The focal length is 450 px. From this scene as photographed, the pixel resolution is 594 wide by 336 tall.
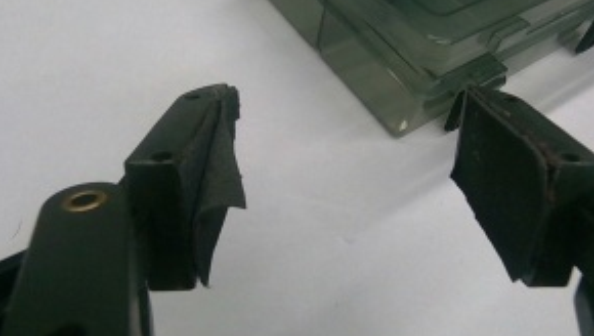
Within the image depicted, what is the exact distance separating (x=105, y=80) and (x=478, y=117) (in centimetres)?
16.3

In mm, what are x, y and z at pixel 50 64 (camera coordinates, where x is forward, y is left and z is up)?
(200, 108, 46)

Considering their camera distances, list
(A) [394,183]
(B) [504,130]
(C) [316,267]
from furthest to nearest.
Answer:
(A) [394,183] → (C) [316,267] → (B) [504,130]

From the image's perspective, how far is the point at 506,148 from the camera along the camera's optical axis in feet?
0.289

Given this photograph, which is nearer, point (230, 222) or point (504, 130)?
point (504, 130)

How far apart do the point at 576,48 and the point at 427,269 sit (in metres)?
0.177

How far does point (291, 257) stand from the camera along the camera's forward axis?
0.168 meters

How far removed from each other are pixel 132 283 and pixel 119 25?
0.188 m

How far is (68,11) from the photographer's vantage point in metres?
0.218

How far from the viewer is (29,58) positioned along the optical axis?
20.0cm

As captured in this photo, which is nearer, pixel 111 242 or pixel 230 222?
pixel 111 242

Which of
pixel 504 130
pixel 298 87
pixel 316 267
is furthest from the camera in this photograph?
pixel 298 87

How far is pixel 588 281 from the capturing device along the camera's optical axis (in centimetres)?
7.3

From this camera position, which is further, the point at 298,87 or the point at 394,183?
the point at 298,87

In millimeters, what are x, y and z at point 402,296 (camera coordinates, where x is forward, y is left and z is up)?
(165, -39, -47)

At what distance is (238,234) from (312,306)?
0.038 metres

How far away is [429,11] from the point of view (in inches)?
6.38

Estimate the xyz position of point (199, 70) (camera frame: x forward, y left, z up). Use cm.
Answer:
(20.9, 4.5, 4.6)

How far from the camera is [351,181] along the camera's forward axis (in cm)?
18.8

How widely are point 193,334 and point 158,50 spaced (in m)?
0.131

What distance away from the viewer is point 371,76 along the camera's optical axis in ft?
0.636

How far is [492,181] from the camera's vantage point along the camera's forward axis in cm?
9.4
